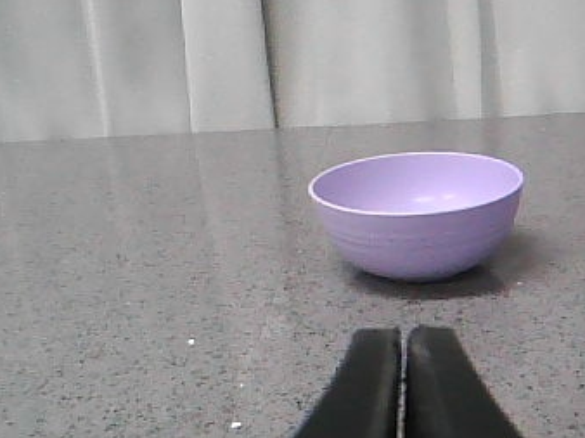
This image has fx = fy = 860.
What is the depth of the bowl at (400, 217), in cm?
50.2
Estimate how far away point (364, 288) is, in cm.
52.2
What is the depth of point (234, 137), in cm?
93.9
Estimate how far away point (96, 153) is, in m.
0.902
